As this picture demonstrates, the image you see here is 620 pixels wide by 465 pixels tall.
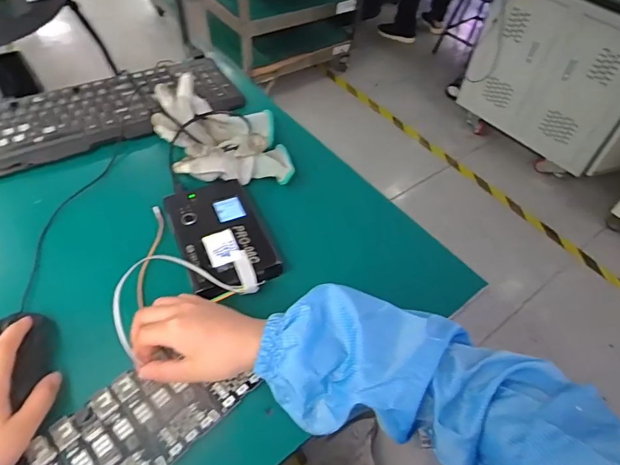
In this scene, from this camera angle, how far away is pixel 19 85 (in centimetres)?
155.8

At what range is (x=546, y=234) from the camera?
65.45 inches

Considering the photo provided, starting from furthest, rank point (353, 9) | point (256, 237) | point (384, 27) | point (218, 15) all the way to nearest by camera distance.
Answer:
point (384, 27)
point (353, 9)
point (218, 15)
point (256, 237)

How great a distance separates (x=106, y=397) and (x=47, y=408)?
46 millimetres

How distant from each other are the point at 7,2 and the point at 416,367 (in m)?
0.602

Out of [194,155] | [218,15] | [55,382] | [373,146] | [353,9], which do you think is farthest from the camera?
[373,146]

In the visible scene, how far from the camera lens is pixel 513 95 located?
5.428ft

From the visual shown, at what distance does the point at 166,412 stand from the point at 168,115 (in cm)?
42.9

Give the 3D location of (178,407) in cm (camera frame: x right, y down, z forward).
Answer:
(-12.1, 16.1, 39.8)

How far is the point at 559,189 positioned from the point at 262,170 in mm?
1782

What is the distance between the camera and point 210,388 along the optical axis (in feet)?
1.346

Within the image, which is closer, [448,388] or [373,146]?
[448,388]

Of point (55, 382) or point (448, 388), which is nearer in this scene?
point (448, 388)

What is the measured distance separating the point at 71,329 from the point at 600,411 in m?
0.502

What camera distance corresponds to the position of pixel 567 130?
156.8 cm

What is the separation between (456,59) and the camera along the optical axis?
248.6 cm

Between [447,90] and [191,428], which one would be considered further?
[447,90]

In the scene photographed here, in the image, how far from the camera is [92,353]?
0.458m

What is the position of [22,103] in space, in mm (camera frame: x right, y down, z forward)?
(-426, -191, 649)

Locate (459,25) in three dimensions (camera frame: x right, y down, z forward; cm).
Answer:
(90.1, -125.3, 254.9)

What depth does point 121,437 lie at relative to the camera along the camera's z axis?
38.3cm

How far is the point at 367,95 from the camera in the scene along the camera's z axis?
6.946ft

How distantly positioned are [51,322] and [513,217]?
66.74 inches
